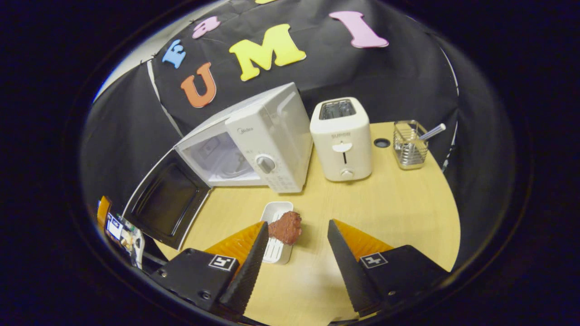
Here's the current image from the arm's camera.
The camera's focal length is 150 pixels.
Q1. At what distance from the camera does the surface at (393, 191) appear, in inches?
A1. 10.6 inches

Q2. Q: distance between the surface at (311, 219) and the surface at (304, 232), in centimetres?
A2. 3.7 centimetres

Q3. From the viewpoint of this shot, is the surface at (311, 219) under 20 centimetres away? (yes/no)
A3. No

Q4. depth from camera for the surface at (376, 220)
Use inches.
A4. 9.3 inches

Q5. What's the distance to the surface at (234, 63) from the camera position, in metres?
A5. 0.494 metres

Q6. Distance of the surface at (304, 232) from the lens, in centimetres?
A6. 27.6 centimetres

